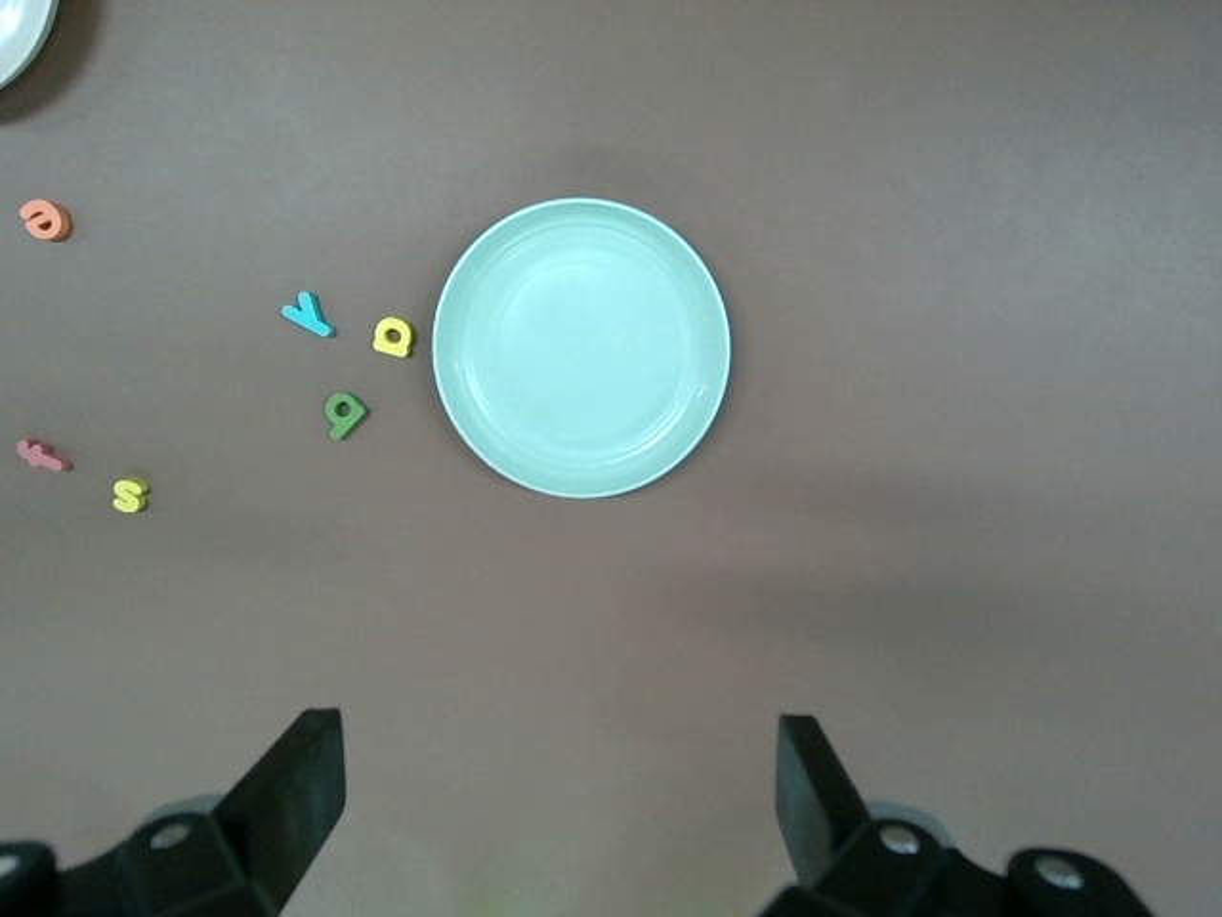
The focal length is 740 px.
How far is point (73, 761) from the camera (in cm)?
59.5
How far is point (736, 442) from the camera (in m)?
0.531
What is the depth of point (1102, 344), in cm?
51.3
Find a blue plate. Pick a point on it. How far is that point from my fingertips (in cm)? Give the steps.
Where the fingertips would meet: pixel (567, 730), depth ≈ 16.4 cm
Blue plate: pixel (583, 329), depth ≈ 51.0 cm
Forward = object depth - fingertip depth = 51.0 - 16.4 = 34.6 cm
Right of the fingertips ≈ -1.2 cm
Down from the fingertips ≈ -15.1 cm
Total distance = sqrt(forward^2 + right^2 + down^2) = sqrt(34.6^2 + (-1.2)^2 + (-15.1)^2) = 37.8 cm
